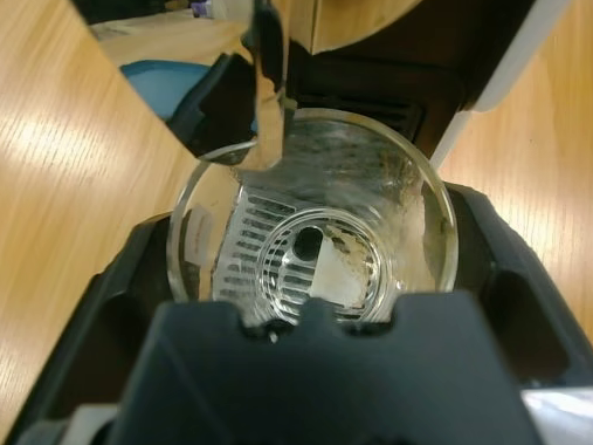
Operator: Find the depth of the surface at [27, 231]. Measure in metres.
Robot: Around 0.223 m
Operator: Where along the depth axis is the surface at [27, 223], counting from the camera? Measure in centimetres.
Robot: Around 22.5 cm
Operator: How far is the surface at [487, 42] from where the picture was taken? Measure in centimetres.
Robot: Around 6.5 cm
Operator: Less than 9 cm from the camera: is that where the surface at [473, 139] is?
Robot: No
